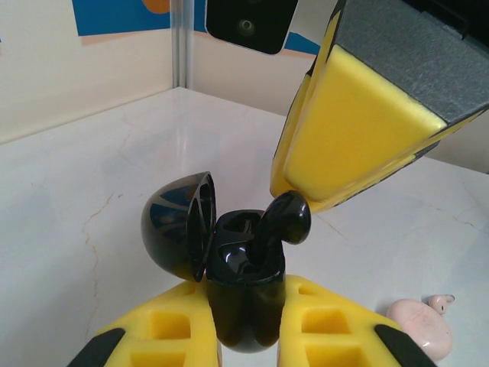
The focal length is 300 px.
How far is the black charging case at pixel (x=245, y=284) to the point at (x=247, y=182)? roughly 35.3 cm
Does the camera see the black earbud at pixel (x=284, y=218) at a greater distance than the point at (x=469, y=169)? nope
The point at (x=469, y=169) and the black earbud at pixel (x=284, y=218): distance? They're about 60.4 cm apart.
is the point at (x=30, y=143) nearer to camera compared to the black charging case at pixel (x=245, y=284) nope
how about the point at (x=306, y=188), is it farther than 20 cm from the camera nope
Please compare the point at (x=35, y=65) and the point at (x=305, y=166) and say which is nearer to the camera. The point at (x=305, y=166) is closer.
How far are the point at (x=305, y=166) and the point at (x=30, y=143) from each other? Somewhere around 49.8 cm.
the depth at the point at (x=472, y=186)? The point at (x=472, y=186) sits about 48.5 cm away.
